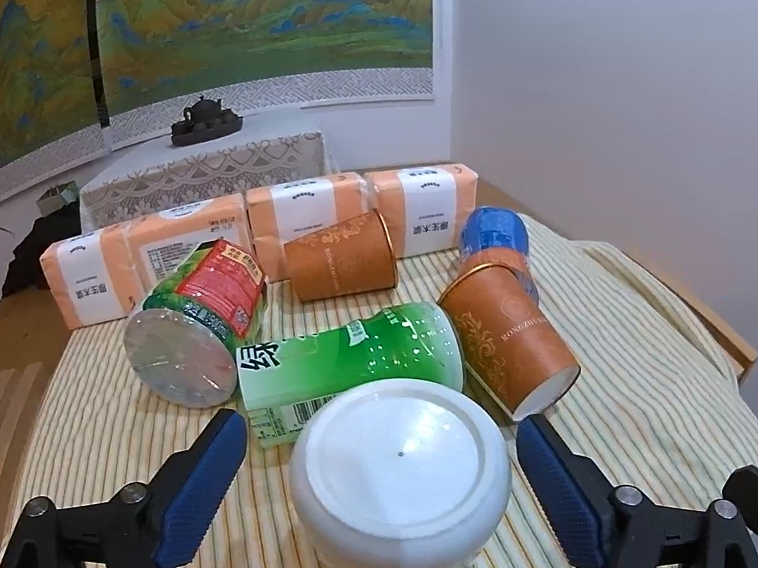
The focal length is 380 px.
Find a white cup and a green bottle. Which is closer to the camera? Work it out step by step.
White cup: at (399, 492), depth ≈ 9.9 cm
Green bottle: at (350, 362), depth ≈ 19.3 cm
Depths: 9.9 < 19.3
Closer: white cup
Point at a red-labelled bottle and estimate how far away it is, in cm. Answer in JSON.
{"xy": [200, 324], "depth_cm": 19.5}
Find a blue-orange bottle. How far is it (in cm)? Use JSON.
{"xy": [496, 238], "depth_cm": 29.3}
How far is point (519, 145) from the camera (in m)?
1.27
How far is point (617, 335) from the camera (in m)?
0.28
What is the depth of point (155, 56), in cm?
112.5
